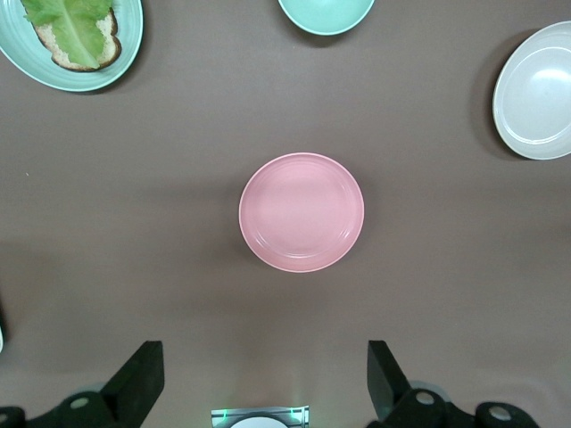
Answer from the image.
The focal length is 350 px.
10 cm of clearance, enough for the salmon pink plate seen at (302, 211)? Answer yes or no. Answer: no
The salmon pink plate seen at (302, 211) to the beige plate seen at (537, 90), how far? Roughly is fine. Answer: roughly 41 cm
